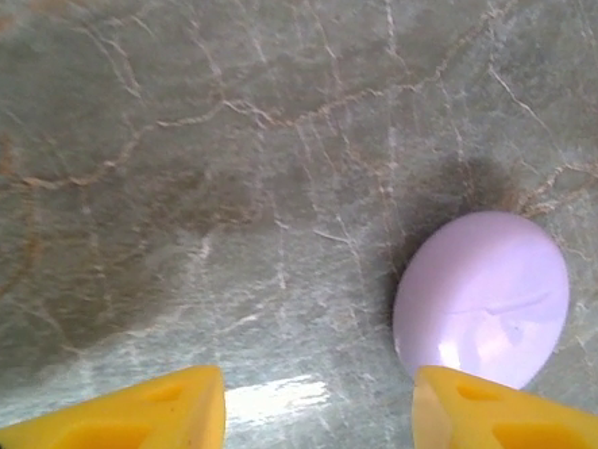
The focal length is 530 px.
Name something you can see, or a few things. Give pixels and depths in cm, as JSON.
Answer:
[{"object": "case", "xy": [482, 298], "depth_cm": 12.1}]

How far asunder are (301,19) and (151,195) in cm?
4.6

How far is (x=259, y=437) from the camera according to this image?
0.419ft

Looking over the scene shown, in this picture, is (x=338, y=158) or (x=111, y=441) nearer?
(x=111, y=441)

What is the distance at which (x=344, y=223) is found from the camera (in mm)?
122

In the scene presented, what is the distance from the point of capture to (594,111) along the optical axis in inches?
5.92

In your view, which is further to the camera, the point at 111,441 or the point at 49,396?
the point at 49,396

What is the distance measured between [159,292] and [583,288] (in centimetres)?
13.5

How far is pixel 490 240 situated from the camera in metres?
0.122

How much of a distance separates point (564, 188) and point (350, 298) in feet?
0.248

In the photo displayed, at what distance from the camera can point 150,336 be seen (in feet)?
0.356

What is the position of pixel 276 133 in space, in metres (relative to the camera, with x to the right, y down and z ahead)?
(-0.005, -0.019, 0.109)

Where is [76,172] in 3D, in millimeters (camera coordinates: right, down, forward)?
(-39, -9, 94)

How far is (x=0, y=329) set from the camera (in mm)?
96

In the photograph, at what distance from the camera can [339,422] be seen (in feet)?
0.452

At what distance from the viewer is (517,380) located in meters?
0.133

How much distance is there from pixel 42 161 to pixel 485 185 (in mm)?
105
